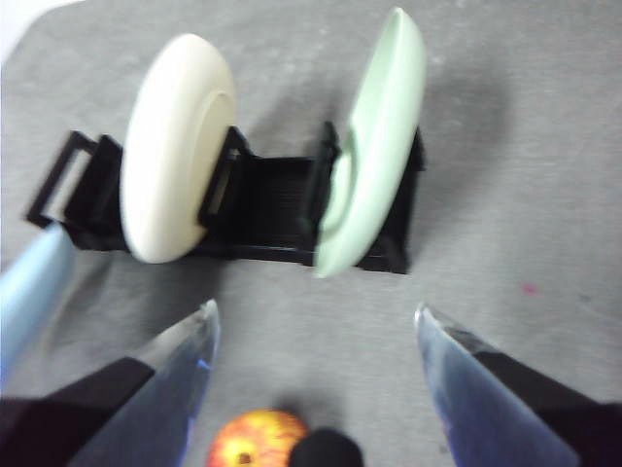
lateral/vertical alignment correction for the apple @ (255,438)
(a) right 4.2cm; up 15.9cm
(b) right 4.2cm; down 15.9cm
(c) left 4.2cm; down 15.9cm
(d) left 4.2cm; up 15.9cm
c
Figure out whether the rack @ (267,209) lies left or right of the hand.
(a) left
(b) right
a
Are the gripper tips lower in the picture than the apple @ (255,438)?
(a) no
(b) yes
a
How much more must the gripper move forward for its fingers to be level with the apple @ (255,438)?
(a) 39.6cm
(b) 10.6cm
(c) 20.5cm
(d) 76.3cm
b
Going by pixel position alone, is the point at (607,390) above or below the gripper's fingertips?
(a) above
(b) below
b
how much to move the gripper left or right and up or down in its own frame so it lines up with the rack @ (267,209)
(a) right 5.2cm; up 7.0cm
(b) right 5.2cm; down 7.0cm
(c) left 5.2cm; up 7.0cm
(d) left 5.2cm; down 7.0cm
d
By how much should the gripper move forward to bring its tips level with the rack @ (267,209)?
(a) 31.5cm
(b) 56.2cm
a
